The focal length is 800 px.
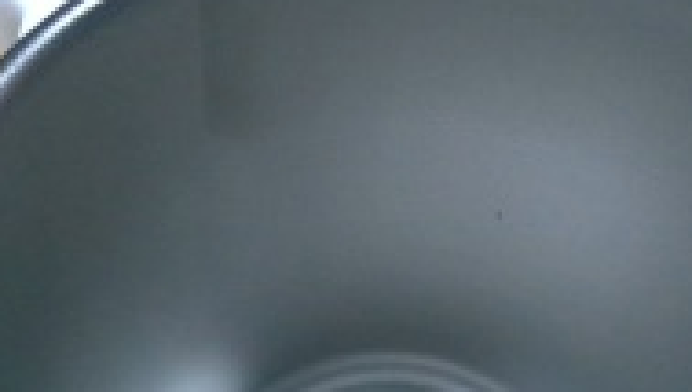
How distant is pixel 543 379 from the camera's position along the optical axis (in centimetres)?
12.2

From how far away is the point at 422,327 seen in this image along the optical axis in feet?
0.418

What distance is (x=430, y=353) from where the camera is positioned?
13.0cm

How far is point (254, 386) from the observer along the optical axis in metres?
0.123

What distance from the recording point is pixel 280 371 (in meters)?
0.126
